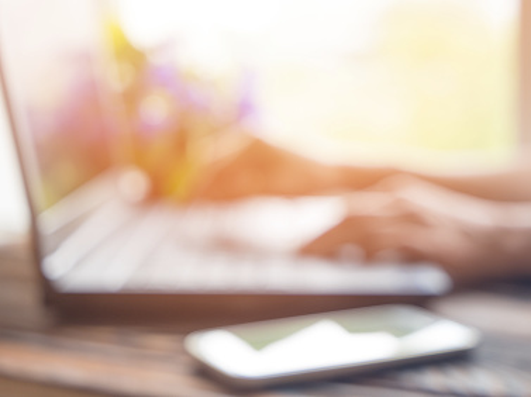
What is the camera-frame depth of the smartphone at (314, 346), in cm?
96.0
